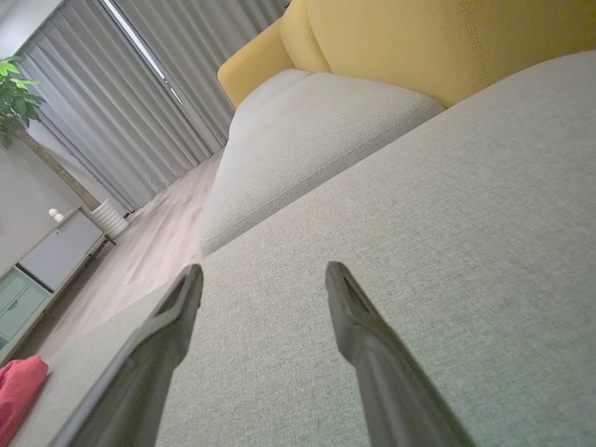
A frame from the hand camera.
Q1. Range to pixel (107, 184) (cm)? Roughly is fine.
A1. About 365 cm

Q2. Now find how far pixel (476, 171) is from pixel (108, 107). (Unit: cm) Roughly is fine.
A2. About 400 cm

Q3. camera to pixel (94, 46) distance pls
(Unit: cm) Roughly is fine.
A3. About 304 cm

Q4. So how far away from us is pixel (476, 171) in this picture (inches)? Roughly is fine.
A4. About 11 in

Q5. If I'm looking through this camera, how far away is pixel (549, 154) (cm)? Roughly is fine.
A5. About 25 cm

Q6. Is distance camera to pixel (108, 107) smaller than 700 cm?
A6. Yes

